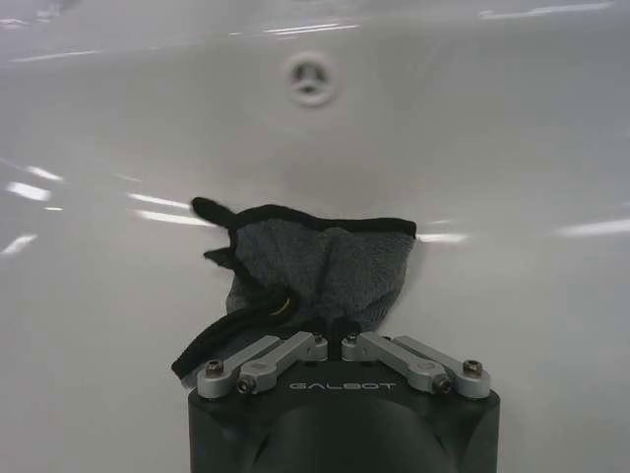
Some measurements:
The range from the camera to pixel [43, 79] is 23.6 cm.
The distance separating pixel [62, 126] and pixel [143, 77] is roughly 7.4 cm.
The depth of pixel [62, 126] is 25.1 cm.
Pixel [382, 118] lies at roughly 21.1 cm from the camera.
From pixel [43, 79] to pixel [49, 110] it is 1.9 cm.
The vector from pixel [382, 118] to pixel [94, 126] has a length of 18.5 cm.
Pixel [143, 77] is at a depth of 22.5 cm.
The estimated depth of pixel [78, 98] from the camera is 23.9 cm.
